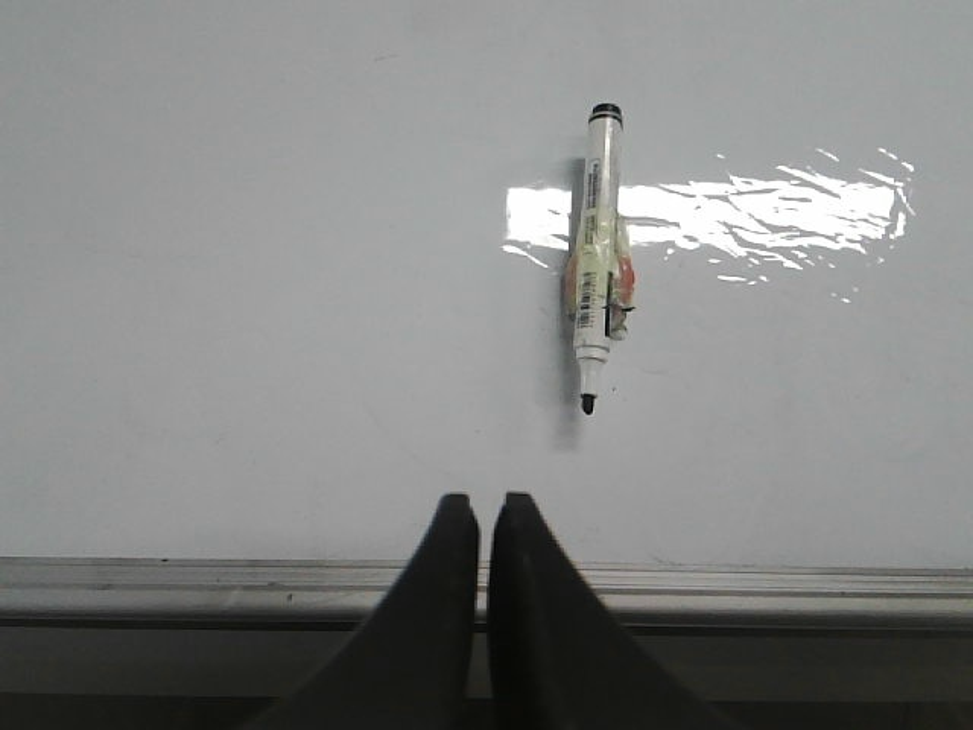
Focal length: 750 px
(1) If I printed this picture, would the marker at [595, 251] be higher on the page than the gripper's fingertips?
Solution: Yes.
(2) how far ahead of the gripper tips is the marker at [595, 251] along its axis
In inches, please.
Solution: Something like 7.8 in.
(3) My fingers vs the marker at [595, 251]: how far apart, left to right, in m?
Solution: It's 0.047 m right.
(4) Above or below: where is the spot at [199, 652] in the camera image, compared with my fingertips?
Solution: The spot at [199, 652] appears below the fingertips in the camera image.
